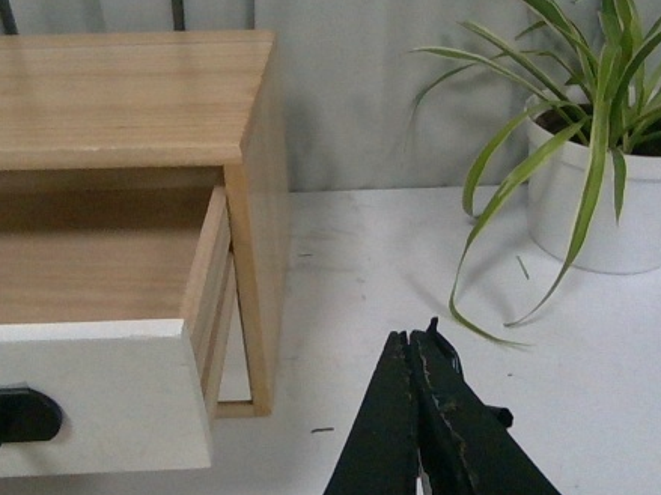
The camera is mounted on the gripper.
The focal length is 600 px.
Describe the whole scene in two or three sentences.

A small wooden cabinet with its drawer pulled open sits on a white surface at the left. A plant with long striped leaves stands in a white pot at the upper right, in front of a pale curtain-like backdrop. Dark gripper fingers reach in from the bottom of the view.

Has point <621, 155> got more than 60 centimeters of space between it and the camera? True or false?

false

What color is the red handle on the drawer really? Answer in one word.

Black

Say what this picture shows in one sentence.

It shows a robot gripper over a white surface, with an open wooden drawer unit on one side and a potted plant on the other.

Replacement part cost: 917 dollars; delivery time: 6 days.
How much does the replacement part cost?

917 dollars

